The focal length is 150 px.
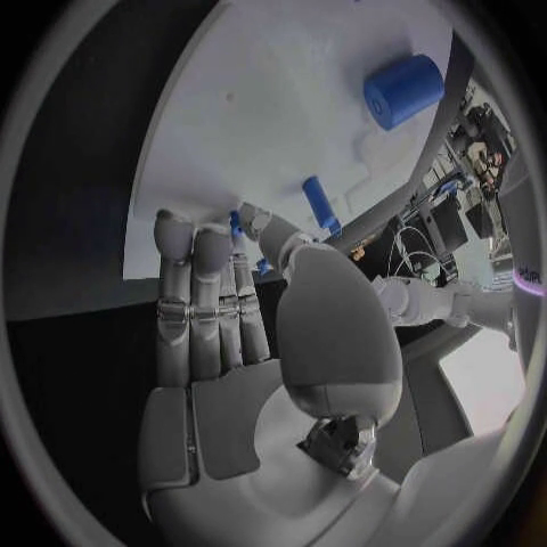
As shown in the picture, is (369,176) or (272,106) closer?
(272,106)

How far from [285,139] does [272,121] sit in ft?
0.055

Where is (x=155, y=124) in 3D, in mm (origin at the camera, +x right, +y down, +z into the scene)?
(-53, -55, 46)

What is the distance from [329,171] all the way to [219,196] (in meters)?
0.112

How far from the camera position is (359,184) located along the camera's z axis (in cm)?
18.4

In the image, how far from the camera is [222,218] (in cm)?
13.1

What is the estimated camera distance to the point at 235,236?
122 millimetres

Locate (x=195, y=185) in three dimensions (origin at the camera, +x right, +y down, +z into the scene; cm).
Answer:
(-4.9, -4.6, 8.8)

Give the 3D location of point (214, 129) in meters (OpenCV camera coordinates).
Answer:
(-0.029, -0.062, 0.065)

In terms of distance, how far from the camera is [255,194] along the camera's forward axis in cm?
12.3

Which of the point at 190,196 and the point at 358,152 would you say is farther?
the point at 358,152

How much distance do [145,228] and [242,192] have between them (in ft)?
0.269

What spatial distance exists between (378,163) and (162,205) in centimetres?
24.1

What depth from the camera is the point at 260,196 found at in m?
0.129

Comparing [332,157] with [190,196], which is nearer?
[190,196]

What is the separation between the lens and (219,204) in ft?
0.374

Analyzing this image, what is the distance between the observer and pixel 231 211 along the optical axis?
0.127 m

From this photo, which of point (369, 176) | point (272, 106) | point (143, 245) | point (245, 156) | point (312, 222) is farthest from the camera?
point (312, 222)

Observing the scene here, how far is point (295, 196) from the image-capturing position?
0.502ft

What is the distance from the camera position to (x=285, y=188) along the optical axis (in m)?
0.134

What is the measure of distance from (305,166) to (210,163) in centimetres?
8.2

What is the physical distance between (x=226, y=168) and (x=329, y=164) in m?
0.102

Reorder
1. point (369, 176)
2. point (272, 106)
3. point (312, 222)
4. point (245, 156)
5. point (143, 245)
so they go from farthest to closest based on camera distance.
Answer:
point (312, 222) → point (369, 176) → point (143, 245) → point (245, 156) → point (272, 106)
